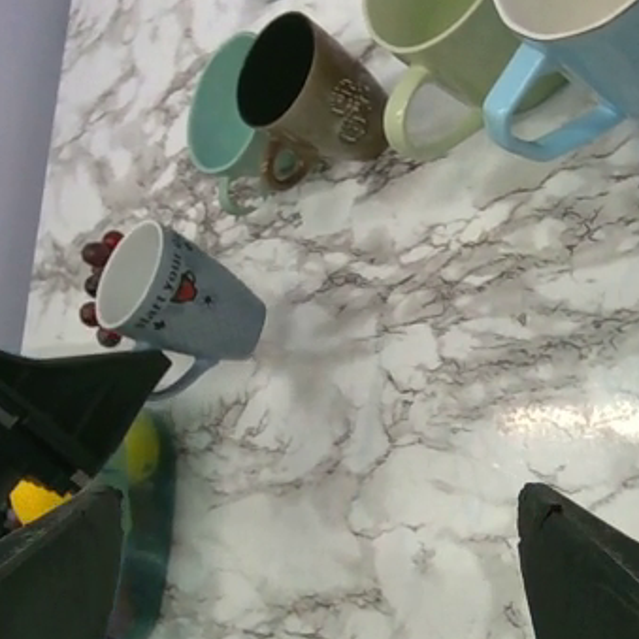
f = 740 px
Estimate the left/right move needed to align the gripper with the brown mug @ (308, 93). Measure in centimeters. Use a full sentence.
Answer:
The sideways correction needed to align the end effector with the brown mug @ (308, 93) is 1.3 centimeters to the left.
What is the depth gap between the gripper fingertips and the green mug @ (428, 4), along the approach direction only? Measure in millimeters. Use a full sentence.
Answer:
The forward distance from the fingertips along the tool axis to the green mug @ (428, 4) is 335 millimeters.
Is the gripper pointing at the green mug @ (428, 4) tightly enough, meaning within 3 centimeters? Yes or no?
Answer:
No.
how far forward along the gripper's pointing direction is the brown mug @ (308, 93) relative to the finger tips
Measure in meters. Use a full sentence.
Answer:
The axial distance from the jaws to the brown mug @ (308, 93) is 0.304 meters.
